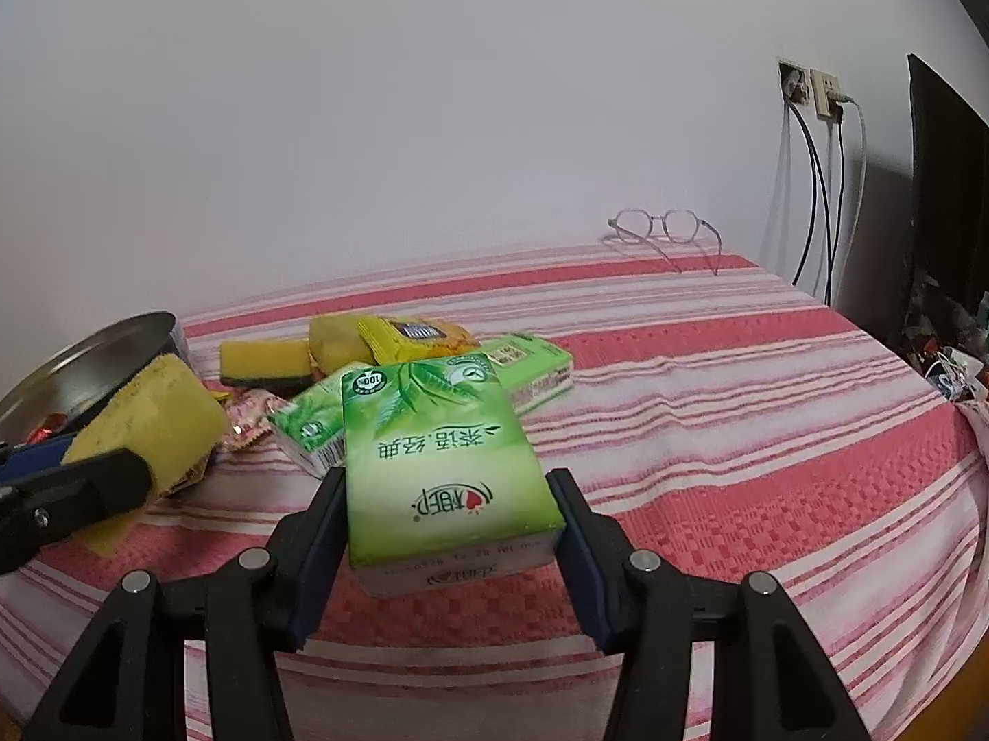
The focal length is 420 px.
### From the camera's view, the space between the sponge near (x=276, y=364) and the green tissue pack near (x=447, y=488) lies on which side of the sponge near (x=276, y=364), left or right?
right

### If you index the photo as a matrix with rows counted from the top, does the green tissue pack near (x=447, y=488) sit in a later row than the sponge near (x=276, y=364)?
yes

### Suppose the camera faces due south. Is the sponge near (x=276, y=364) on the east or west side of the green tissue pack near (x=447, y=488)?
east

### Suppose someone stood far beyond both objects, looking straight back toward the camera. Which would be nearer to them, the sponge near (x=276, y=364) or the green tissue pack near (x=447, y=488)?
the sponge

